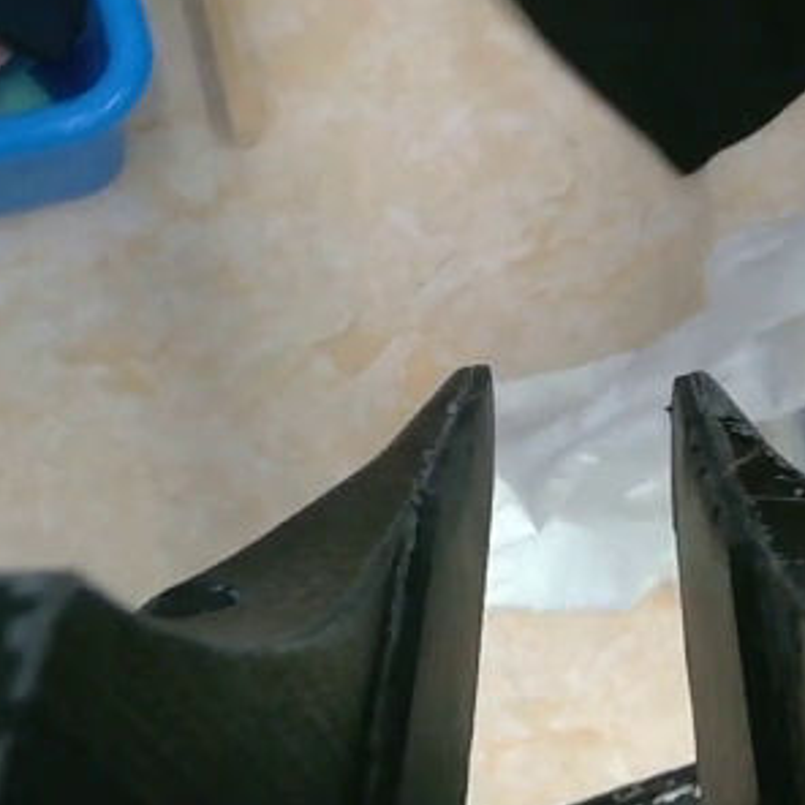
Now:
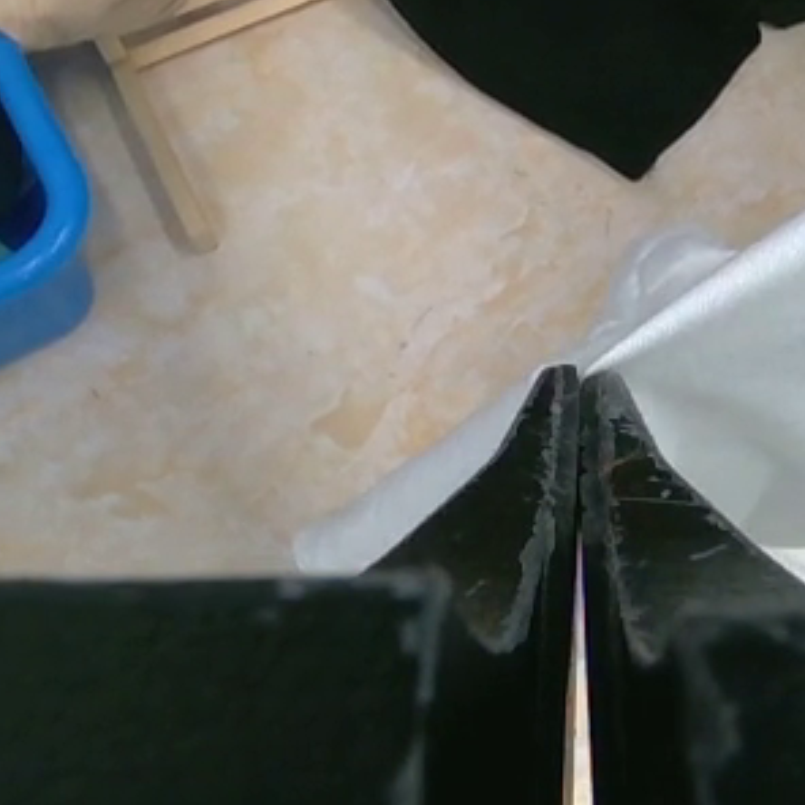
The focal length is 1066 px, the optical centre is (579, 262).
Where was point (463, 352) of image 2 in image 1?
[478, 305]
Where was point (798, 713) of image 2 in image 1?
on the gripper
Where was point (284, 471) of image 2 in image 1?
[275, 382]
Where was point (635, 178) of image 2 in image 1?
[685, 172]
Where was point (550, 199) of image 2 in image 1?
[596, 175]
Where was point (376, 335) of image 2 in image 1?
[395, 269]
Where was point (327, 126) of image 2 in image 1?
[391, 50]
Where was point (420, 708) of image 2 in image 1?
on the gripper
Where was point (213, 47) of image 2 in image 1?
out of view
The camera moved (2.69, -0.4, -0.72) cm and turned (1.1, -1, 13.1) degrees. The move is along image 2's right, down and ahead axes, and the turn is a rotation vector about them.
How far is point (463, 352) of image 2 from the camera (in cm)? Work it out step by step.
Match in image 1: (478, 305)
Lens distortion: small
With the camera's turn undone = (478, 305) rotated by (-1.1, 1, -13.1) degrees = (511, 345)
Shift in x = 511 - 463 = 48 px
Pixels from centre = 511 - 579 = -68 px
Depth = (focal length × move right - pixels from centre × move ahead) / shift = (1066 × 2.69 - (-68) × (-0.72)) / 48 = (2867.54 - 48.96) / 48 = 2818.58 / 48 = 58.7 cm
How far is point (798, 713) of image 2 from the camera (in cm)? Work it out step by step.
Match in image 1: it moves with the camera, so can't triangulate
Estimated depth ≈ 3.1 cm
